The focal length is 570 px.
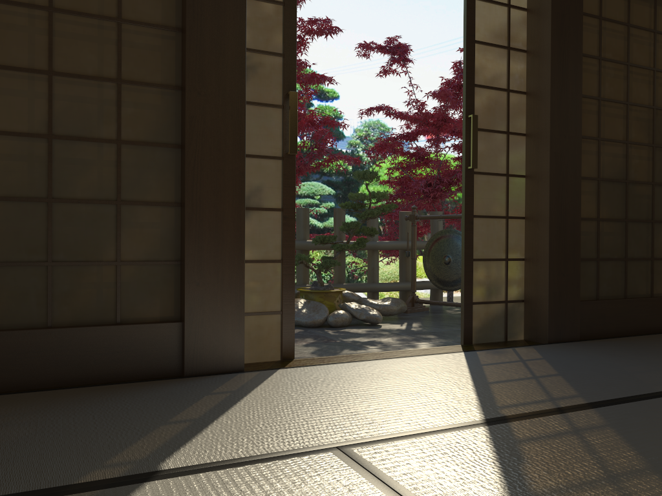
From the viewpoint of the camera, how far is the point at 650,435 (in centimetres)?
168

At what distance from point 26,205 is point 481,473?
1894 millimetres

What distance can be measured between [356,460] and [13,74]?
1910 millimetres

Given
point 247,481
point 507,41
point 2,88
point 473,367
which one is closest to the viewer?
point 247,481

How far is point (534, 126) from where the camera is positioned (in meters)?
3.36

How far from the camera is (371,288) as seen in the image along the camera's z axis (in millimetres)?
5838

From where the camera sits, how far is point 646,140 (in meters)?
3.75

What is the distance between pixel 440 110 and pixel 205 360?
5312mm

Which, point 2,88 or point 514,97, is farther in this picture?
point 514,97

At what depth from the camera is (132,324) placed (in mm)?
2351

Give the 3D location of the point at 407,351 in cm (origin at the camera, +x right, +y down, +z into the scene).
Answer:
(40, 55, 303)

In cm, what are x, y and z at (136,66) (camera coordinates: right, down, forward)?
(-81, -76, 239)

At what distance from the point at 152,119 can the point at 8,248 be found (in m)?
0.76

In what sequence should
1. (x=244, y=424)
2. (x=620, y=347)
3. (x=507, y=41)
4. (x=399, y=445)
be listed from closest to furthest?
(x=399, y=445) < (x=244, y=424) < (x=620, y=347) < (x=507, y=41)

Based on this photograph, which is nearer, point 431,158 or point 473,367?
point 473,367

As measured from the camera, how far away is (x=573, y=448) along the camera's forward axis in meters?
1.57

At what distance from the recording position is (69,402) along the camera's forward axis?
6.51 feet

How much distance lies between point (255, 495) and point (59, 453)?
600 millimetres

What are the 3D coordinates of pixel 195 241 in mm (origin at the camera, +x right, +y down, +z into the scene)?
(-569, -26, 2409)

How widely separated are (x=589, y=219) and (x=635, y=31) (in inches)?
50.6

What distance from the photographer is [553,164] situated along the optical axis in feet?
10.7

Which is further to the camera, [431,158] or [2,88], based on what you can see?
[431,158]

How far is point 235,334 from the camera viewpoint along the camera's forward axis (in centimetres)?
249
